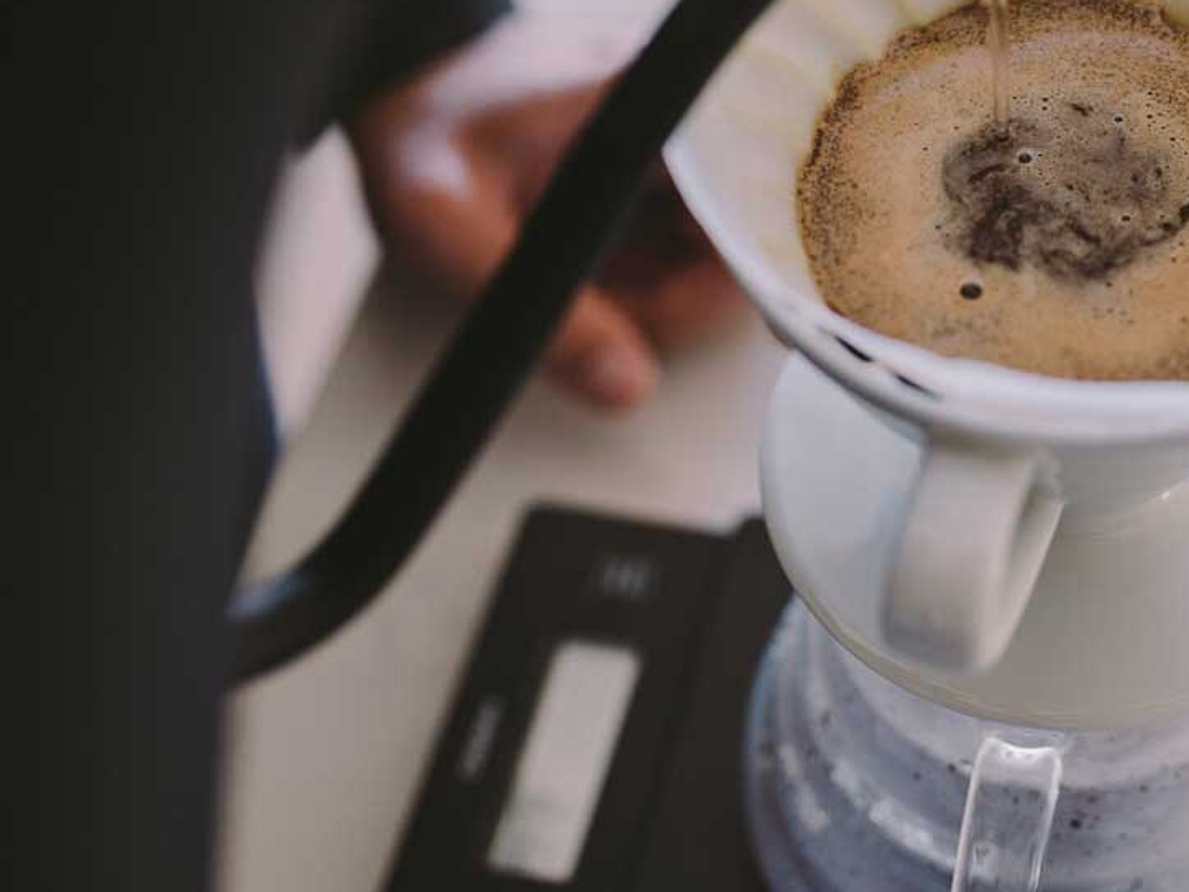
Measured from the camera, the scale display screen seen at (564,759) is 47.8 centimetres away.
